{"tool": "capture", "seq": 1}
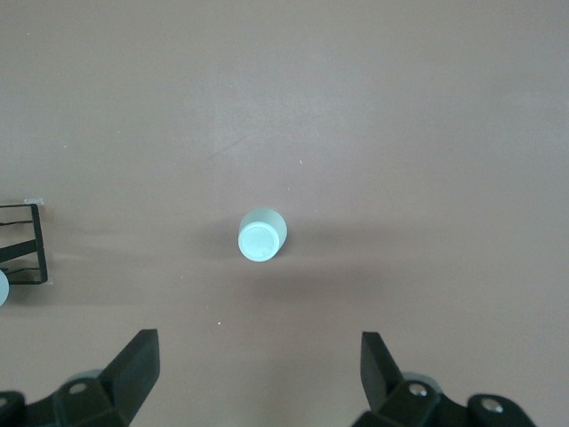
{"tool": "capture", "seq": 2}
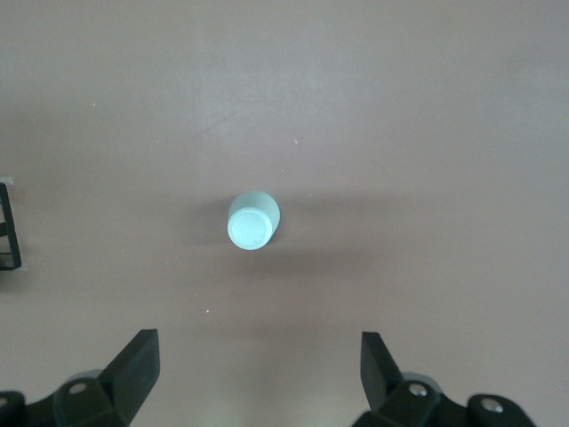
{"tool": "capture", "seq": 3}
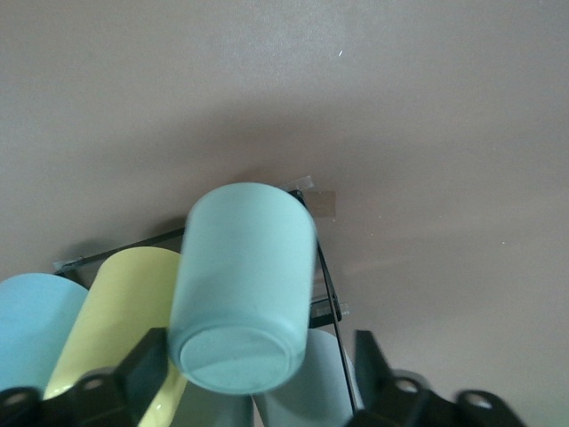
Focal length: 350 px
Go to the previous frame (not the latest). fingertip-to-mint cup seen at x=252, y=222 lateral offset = 29 mm to the left
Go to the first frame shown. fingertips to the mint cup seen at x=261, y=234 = 307 mm
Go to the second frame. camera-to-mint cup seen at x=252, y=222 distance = 433 mm
